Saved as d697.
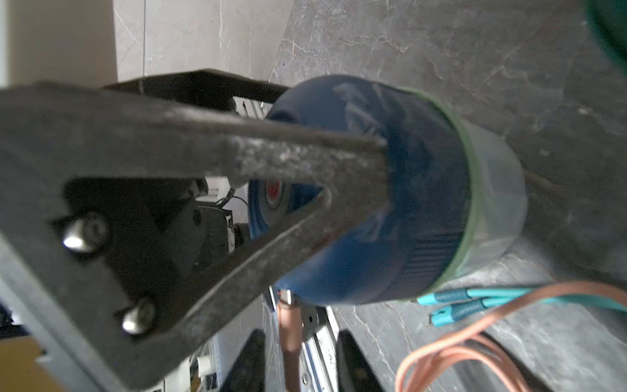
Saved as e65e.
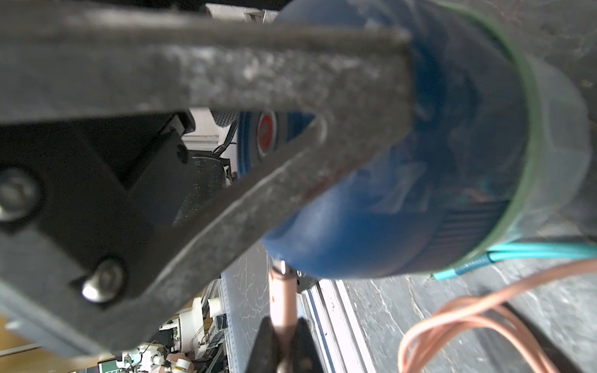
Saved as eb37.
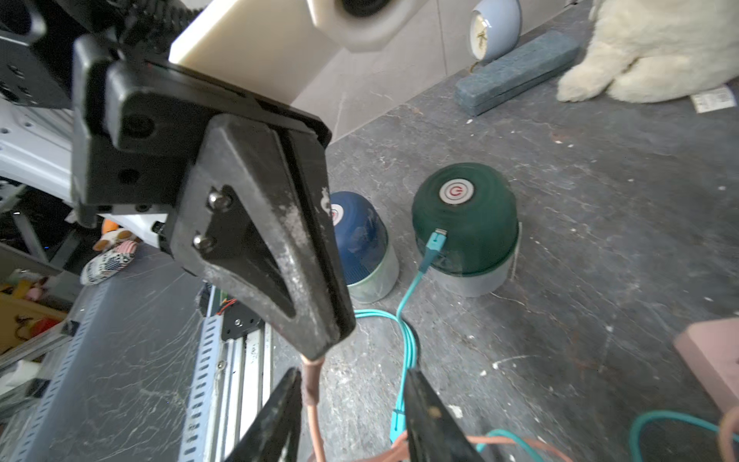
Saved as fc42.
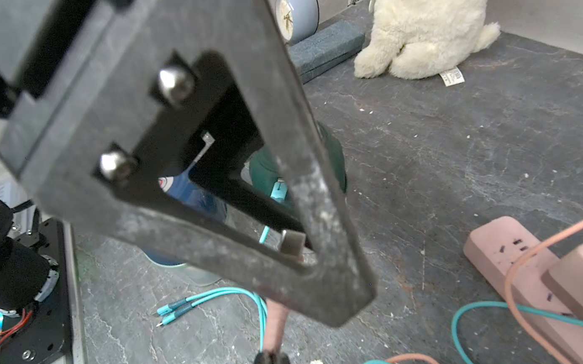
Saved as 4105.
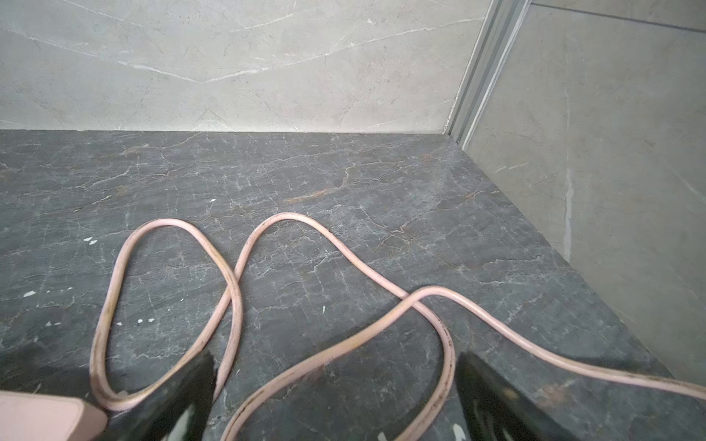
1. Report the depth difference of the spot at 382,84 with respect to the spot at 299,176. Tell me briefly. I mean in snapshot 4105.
Looks like 89 mm.
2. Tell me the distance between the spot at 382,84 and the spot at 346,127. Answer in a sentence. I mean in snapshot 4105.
I'd say 88 mm.
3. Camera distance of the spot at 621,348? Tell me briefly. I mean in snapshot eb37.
206 mm or so.
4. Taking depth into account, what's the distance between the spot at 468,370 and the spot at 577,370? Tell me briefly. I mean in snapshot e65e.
Somewhere around 49 mm.
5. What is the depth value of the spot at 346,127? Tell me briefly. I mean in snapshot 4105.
Close to 448 mm.
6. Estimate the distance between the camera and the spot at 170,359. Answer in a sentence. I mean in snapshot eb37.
Its depth is about 404 mm.
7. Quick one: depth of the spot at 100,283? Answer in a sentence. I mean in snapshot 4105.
It's roughly 201 mm from the lens.
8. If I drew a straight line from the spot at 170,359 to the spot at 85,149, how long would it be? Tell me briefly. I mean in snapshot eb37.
~440 mm
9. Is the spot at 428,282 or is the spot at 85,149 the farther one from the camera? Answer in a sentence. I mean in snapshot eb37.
The spot at 428,282 is farther.
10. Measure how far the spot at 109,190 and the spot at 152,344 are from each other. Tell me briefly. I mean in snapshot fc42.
About 268 mm, straight-line.
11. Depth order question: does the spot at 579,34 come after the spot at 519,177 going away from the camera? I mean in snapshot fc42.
yes
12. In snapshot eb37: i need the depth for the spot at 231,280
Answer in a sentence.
The depth is 99 mm.
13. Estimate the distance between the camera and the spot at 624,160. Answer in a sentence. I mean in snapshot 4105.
The camera is 264 mm from the spot at 624,160.
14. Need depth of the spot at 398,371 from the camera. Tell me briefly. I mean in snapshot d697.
174 mm from the camera.
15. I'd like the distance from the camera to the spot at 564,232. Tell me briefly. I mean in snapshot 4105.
About 317 mm.
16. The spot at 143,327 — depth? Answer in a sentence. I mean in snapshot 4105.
It's about 180 mm away.
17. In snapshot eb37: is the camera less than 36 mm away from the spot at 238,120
no
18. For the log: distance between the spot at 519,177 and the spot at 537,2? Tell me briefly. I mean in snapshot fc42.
Looks like 305 mm.
